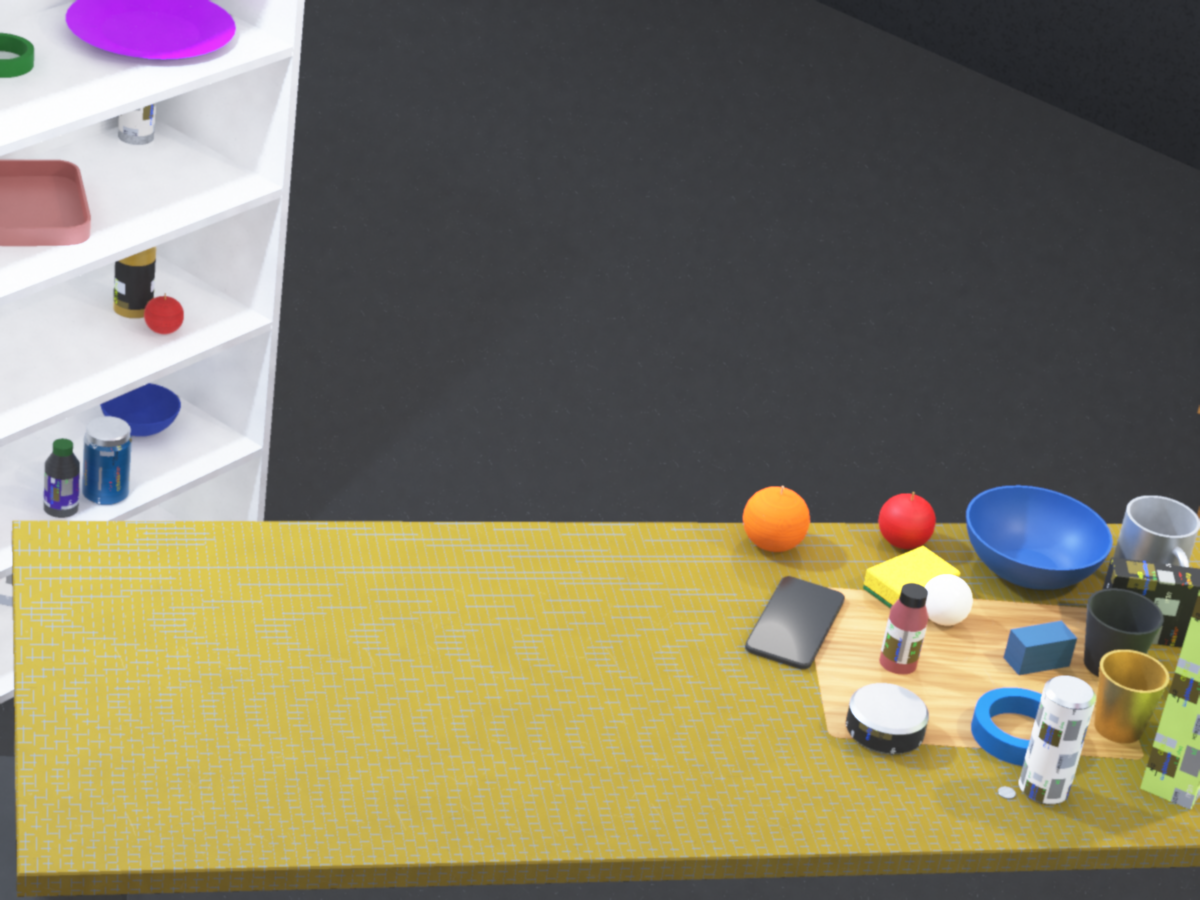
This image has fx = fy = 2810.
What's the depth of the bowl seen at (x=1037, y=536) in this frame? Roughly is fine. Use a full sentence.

The bowl seen at (x=1037, y=536) has a depth from the camera of 332 cm.

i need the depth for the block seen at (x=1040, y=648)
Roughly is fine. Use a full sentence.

By my estimate, the block seen at (x=1040, y=648) is 309 cm from the camera.

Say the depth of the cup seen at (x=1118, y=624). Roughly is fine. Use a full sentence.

Seen from the camera, the cup seen at (x=1118, y=624) lies at a depth of 315 cm.

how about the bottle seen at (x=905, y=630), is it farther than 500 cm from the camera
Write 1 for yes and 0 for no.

0

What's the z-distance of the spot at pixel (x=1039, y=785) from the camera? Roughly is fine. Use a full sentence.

The spot at pixel (x=1039, y=785) lies at roughly 290 cm from the camera.

